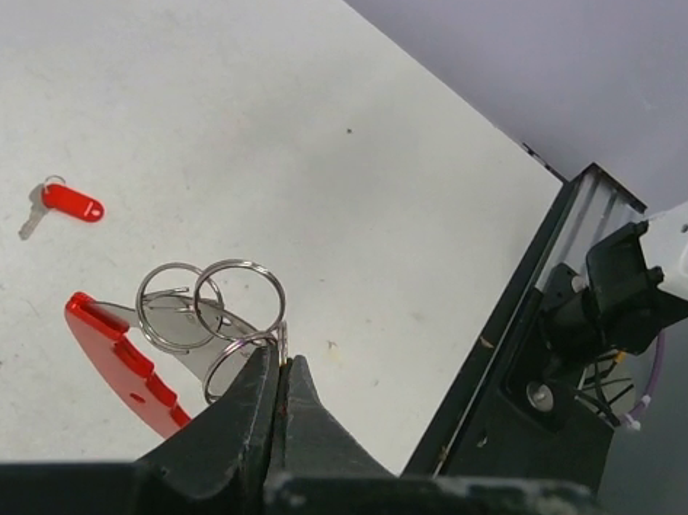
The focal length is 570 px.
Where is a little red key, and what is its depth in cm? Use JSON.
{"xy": [74, 204], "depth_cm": 44.9}
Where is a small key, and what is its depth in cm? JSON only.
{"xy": [38, 208], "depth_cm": 44.1}
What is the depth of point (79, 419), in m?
0.381
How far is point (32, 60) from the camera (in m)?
0.505
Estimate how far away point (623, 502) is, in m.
0.520
